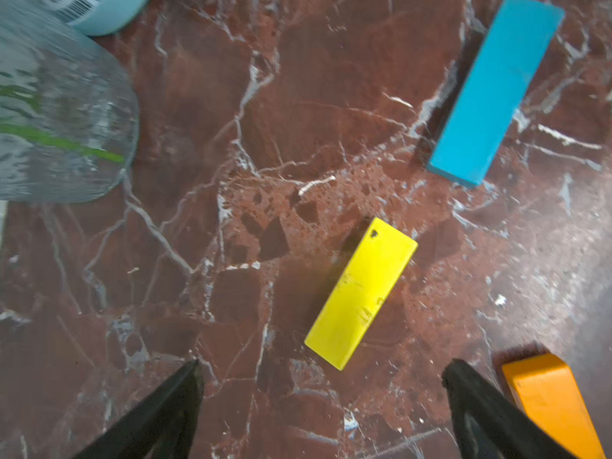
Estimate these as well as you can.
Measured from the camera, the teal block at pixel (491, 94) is 5.4 inches away.
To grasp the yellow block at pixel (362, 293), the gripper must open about 1.2 inches.
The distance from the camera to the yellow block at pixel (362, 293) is 6.2 inches.
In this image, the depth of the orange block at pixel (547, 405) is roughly 5.4 inches.
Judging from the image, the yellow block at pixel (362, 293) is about 3.5 inches long.
